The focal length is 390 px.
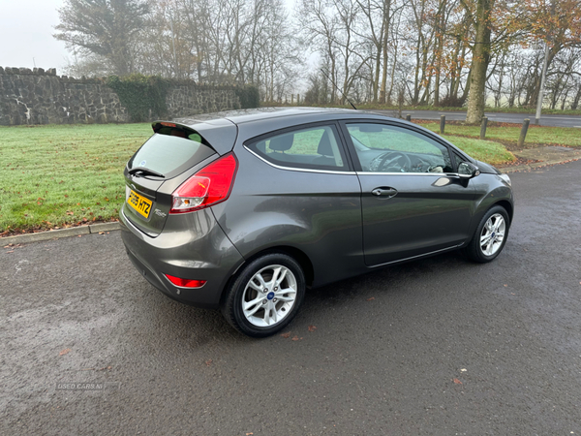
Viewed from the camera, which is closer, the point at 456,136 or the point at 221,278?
the point at 221,278

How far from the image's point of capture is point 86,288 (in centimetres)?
376

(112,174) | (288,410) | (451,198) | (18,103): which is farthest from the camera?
(18,103)

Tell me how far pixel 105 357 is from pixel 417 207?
278 centimetres

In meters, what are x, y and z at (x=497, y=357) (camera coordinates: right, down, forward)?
(1.45, 0.97, 2.77)

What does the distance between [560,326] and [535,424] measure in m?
1.29

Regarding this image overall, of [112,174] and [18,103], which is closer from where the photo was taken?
[112,174]

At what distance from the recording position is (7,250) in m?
4.67

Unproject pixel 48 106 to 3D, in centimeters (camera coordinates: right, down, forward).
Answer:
(-1235, -572, 2017)

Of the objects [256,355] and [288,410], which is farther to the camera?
[256,355]

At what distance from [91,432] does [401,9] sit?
3859 cm

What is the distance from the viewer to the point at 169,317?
3.24 meters

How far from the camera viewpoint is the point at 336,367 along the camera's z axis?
8.71 feet

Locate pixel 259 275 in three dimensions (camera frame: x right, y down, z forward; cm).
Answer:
(-23, 42, 286)

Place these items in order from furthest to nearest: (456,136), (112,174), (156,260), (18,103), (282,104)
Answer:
(282,104) → (18,103) → (456,136) → (112,174) → (156,260)

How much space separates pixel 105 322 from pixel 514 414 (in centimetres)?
294

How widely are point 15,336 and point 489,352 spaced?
11.5 ft

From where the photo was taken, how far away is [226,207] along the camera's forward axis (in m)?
2.63

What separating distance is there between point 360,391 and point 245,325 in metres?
0.92

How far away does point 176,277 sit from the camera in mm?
2693

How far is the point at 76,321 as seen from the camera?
3.20 meters

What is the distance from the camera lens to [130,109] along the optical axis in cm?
2309

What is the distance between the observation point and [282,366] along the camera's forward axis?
2.67 m
